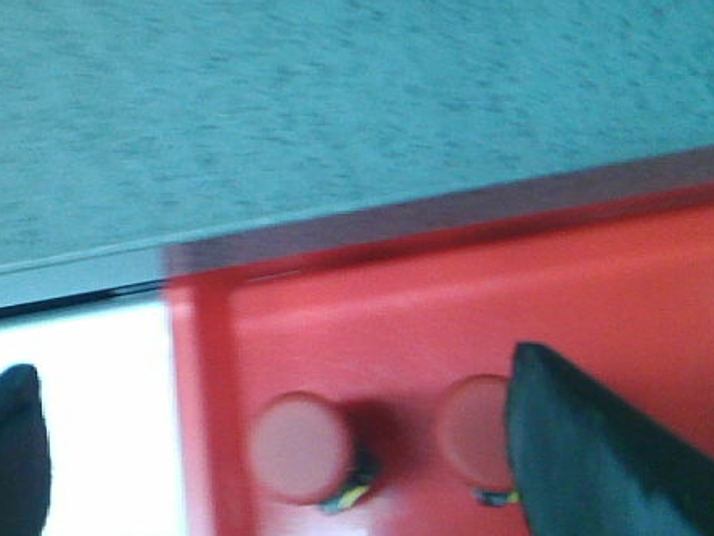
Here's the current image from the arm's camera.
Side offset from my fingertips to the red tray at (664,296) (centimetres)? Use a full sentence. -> The off-center distance of the red tray at (664,296) from the gripper centerline is 16.2 cm right.
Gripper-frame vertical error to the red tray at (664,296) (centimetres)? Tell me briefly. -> The gripper should go 8.5 cm down.
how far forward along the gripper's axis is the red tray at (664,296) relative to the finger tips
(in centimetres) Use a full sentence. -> Moving straight along its axis, the tool tip reaches the level of the red tray at (664,296) after 20.2 cm.
